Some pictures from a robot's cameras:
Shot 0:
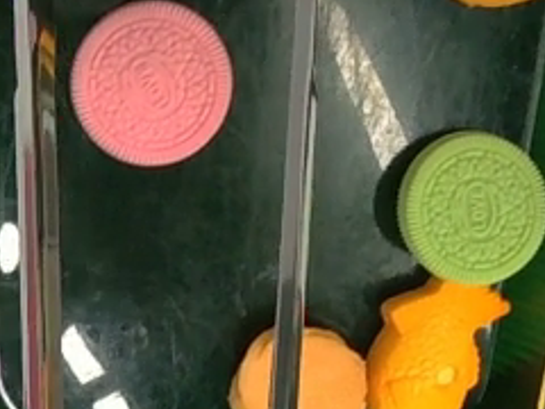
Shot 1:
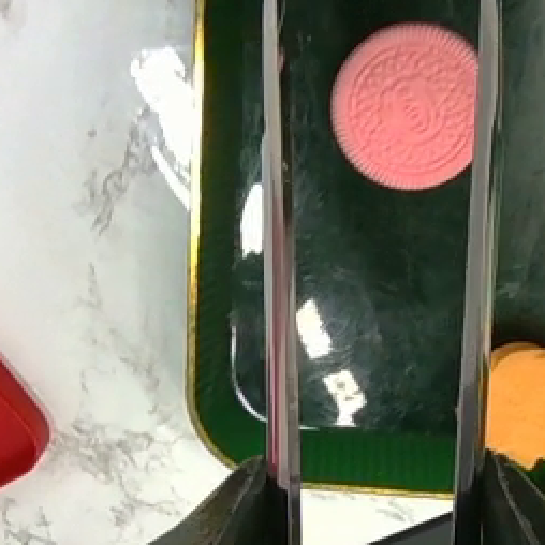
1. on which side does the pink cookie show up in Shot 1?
Right.
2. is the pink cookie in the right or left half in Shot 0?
Left.
